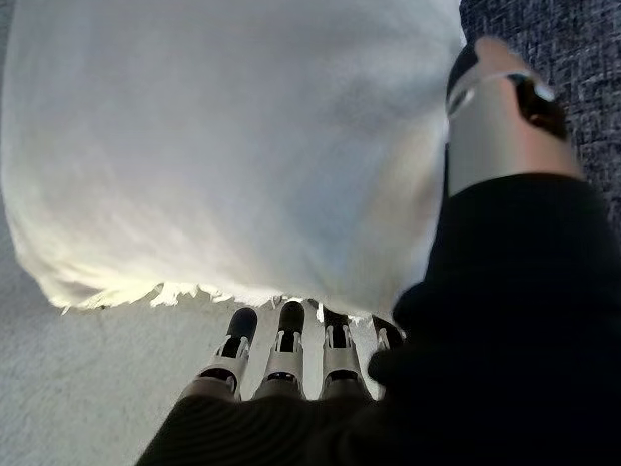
[request] What's the distance from my viewpoint to the point at <84, 326>? Answer in centimeters. Leave out the unit.
[reply] 28.1
[request] What's the range from the camera to the point at <131, 441>? Answer in centimeters. Leave out the unit.
[reply] 29.7
[request] distance camera the point at <105, 449>
Answer in centimeters. Leave out the unit.
[reply] 28.5
[request] how far away is the point at <105, 420> from the camera in this shot
Answer in centimeters. Leave out the unit.
[reply] 28.6
[request] camera to the point at <124, 396> distance pls
Answer in centimeters. Leave out the unit.
[reply] 29.7
[request] The point at <73, 355> is how far from the camera? Answer in centimeters. Leave out the unit.
[reply] 27.6
